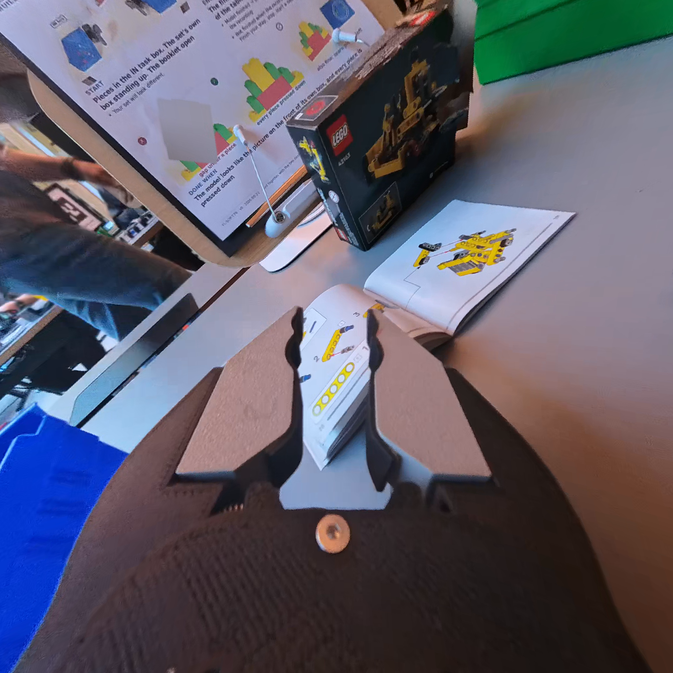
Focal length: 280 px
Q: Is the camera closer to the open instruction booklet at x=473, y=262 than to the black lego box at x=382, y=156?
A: Yes.
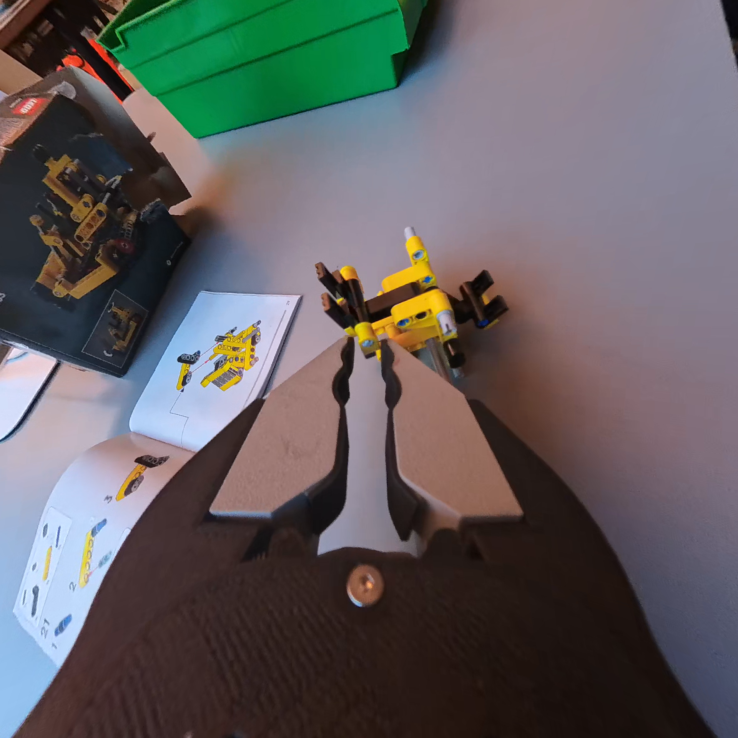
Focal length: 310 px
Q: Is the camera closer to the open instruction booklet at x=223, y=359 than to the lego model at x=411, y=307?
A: No.
